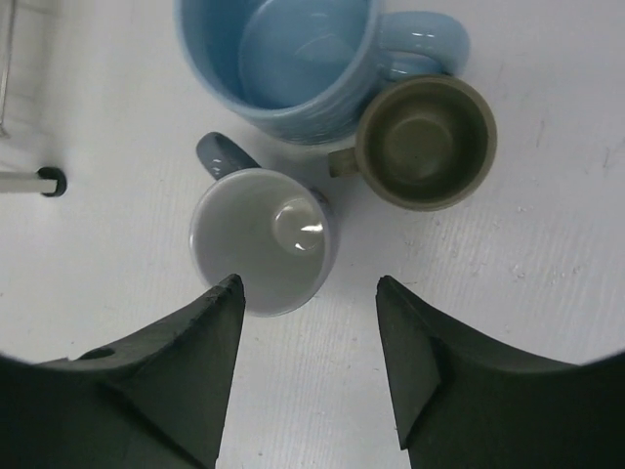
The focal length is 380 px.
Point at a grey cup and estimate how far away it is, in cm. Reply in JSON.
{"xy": [262, 239], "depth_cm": 24.8}
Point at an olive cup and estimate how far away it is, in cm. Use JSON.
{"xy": [425, 142], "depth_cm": 22.7}
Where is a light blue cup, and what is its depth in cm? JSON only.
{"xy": [283, 59], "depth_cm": 23.9}
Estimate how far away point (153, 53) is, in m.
0.263
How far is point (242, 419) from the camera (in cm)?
29.0
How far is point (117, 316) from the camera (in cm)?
30.1
